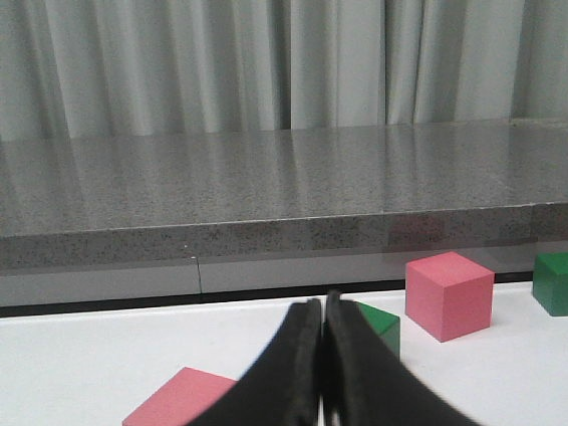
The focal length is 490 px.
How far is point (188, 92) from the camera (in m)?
1.101
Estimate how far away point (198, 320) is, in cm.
53.5
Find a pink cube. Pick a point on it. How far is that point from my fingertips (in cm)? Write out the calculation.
Where the fingertips would meet: at (319, 361), depth ≈ 11.6 cm
Pink cube: at (449, 288), depth ≈ 45.8 cm
Forward = object depth - fingertip depth = 45.8 - 11.6 = 34.2 cm
Right of the fingertips ≈ 11.8 cm
Down from the fingertips ≈ 3.0 cm
Total distance = sqrt(forward^2 + right^2 + down^2) = sqrt(34.2^2 + 11.8^2 + 3.0^2) = 36.3 cm
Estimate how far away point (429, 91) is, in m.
1.067
